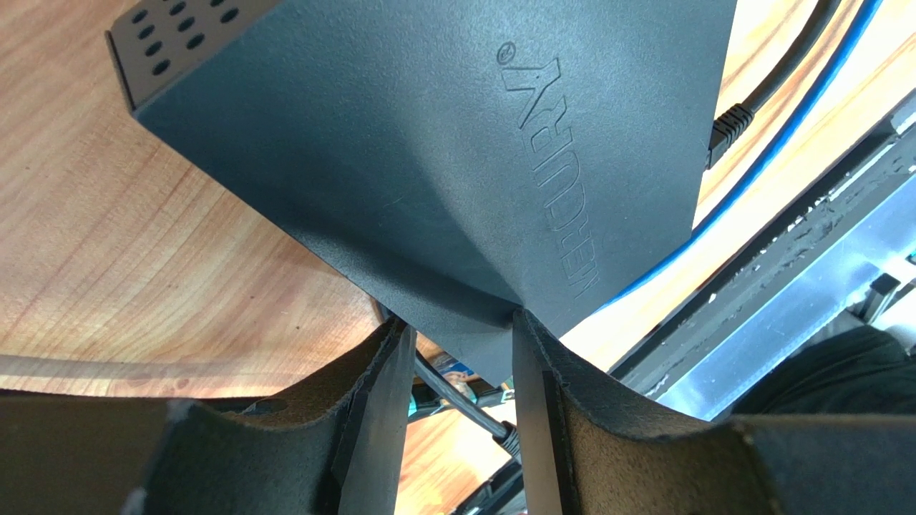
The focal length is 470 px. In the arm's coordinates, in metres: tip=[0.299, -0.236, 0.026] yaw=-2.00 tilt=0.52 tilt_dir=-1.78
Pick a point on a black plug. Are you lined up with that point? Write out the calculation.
Black plug: at (729, 121)
Going straight down, the gripper lands at: (462, 321)
Offset right in the image ≈ 0.111 m
Offset up in the image ≈ 0.040 m
Image right, in the arm's axes = (cos(yaw), sin(yaw)) = (cos(-2.00), sin(-2.00)) = (-0.416, -0.909)
Image up, in the arm's axes = (-sin(yaw), cos(yaw)) = (0.909, -0.416)
Move = offset right · image right + offset up · image up = 0.111 · (-0.416, -0.909) + 0.040 · (0.909, -0.416) = (-0.010, -0.118) m
Target = tip + move = (0.299, -0.236) + (-0.010, -0.118) = (0.289, -0.354) m
Distance to move = √((-0.010)² + (-0.118)²) = 0.118 m
Lined up (within 0.02 m)? 0.118 ≥ 0.02, so no
